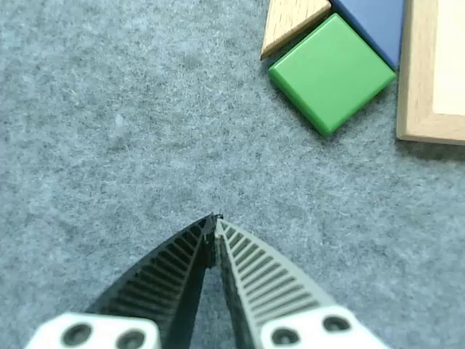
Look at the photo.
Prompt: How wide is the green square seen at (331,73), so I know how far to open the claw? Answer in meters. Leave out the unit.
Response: 0.035

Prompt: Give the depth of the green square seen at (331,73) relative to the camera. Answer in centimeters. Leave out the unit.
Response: 12.7

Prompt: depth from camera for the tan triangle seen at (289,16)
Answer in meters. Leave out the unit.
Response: 0.130

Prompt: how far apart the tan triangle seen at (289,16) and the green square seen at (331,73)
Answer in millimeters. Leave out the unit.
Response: 28

